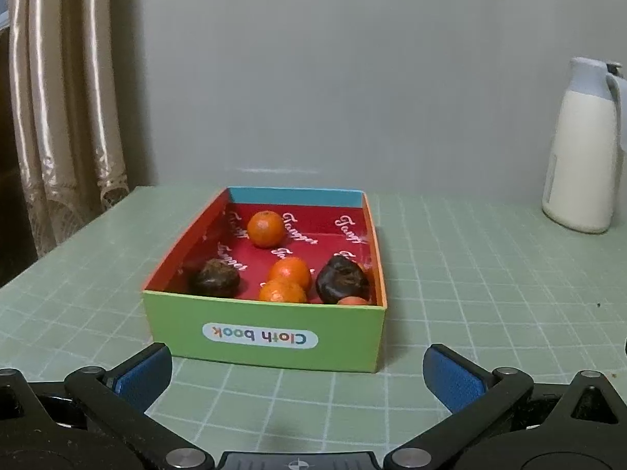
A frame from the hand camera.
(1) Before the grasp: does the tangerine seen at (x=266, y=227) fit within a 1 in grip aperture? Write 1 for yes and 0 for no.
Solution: 0
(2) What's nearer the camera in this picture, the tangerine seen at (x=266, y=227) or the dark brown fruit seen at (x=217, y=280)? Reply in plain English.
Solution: Looks like the dark brown fruit.
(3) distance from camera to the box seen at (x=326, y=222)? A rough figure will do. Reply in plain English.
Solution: Estimated at 18 in.
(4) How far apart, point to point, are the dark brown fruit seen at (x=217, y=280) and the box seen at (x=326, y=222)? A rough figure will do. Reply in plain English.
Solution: roughly 7 in
